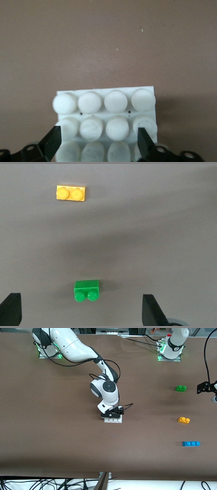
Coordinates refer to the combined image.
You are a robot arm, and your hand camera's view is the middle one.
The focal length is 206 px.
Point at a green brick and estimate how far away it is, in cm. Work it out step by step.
Position in the image: (85, 290)
Opposite edges: (73, 291), (99, 290)
Apparent size = sqrt((99 - 73)^2 + (291 - 290)^2) = 26 px
Actual size ≈ 6.4 cm
Distance = focal length * actual size / apparent size = 206 * 6.4 / 26 = 50.7 cm
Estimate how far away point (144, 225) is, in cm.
51.2
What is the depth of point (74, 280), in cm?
55.0
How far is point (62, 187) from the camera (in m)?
0.454
